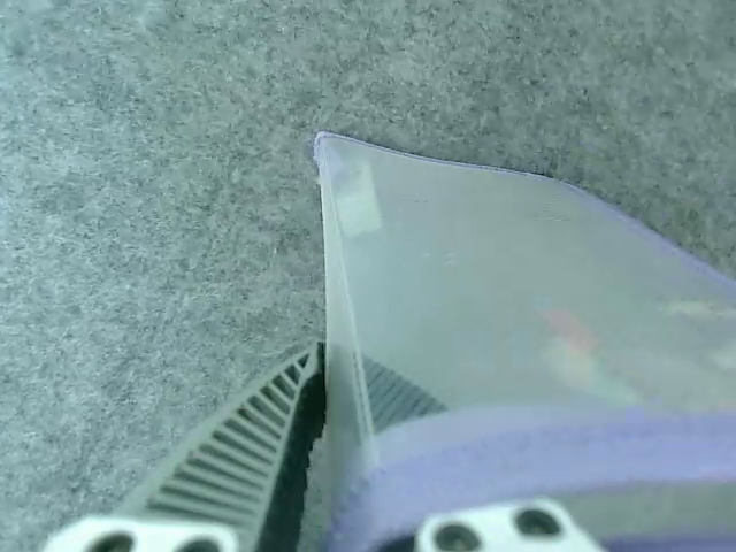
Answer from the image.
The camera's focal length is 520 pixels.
how far away is pixel <253, 143> from the camera in this shot
=> 9.9 inches
Depth to pixel <437, 124>, please.
=> 10.4 inches
closest to cam between pixel <605, 36> and pixel <21, 490>?
=> pixel <21, 490>
Find the real distance, not the image one, between pixel <253, 143> and pixel <21, 490>.
=> 7.7 inches
What's the distance from my viewpoint to pixel <404, 124>?
=> 10.3 inches
How far are pixel <404, 124> and pixel <91, 41> from each other?
=> 5.9 inches
Is pixel <91, 41> more distant from the camera than 14 inches?
=> no
Pixel <435, 208> is how far from the camera?
=> 9.4 inches
